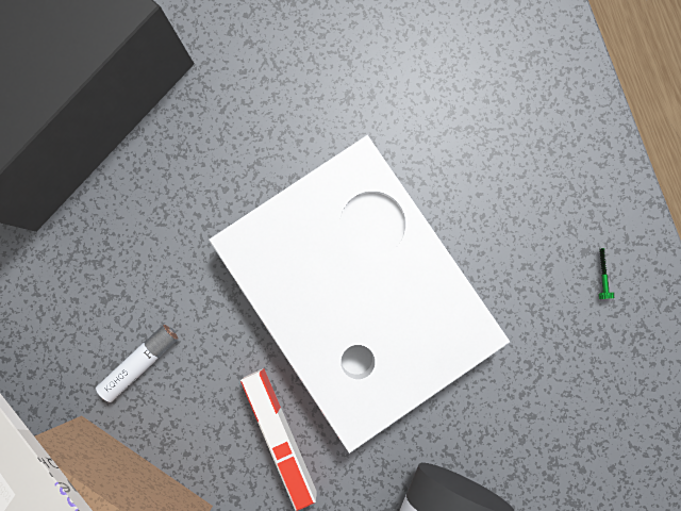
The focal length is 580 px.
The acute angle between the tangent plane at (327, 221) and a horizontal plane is 0°.
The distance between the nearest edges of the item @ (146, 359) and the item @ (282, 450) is 1.5 inches.
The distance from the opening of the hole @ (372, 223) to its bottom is 0.2 inches.
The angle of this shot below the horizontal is 85°.
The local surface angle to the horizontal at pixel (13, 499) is 28°.
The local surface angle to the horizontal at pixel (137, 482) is 90°.
